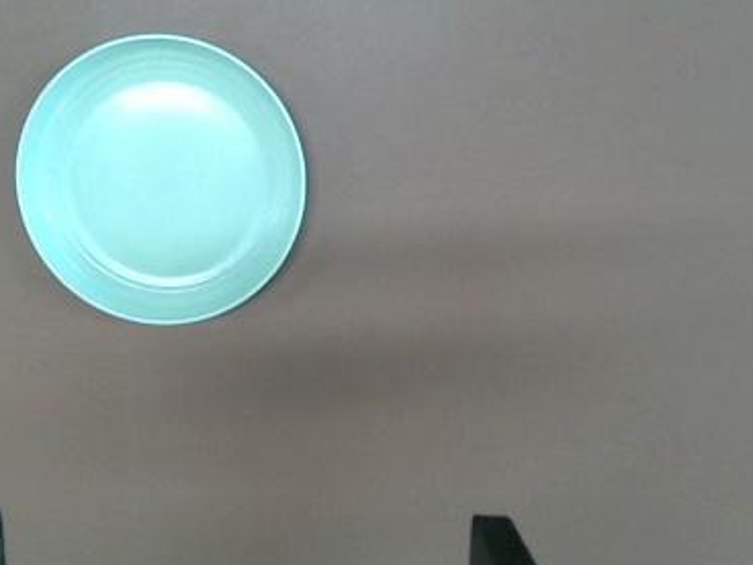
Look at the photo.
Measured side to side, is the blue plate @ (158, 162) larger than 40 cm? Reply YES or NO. NO
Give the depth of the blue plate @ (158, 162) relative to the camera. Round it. 56 cm
